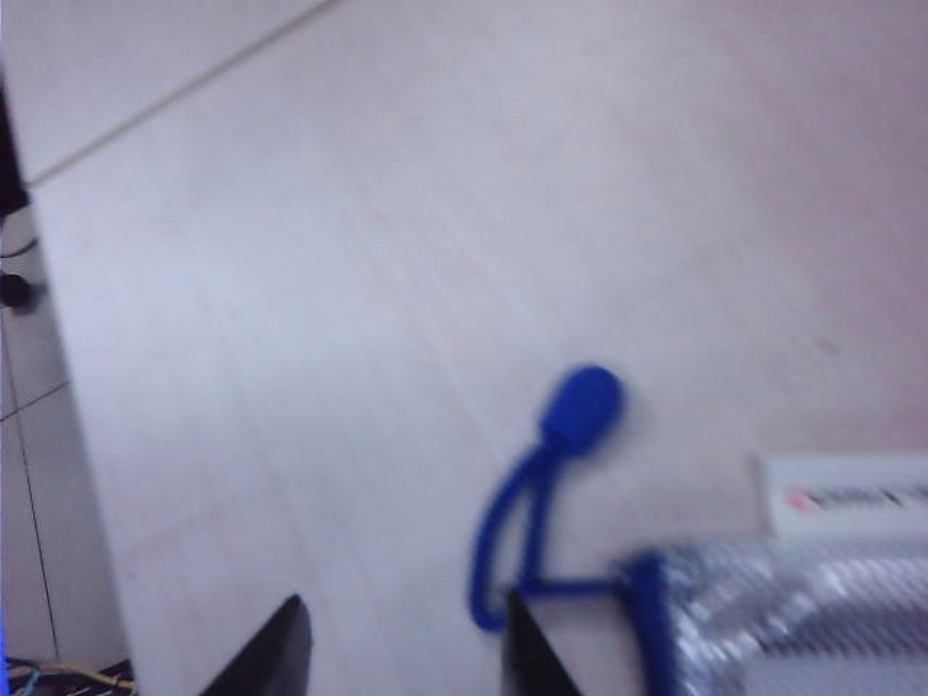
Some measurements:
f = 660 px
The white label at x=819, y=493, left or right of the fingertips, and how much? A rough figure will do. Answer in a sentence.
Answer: The left/right gap between the gripper fingers and the white label at x=819, y=493 measures 8 centimetres right.
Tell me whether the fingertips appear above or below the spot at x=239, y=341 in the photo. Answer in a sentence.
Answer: The fingertips appear below the spot at x=239, y=341 in the photo.
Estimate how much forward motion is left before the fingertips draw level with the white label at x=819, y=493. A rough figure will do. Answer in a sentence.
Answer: Measured along the approach axis, the fingertips are short of the white label at x=819, y=493 by 4 centimetres.
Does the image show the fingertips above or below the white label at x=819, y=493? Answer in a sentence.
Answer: The fingertips appear below the white label at x=819, y=493 in the image.
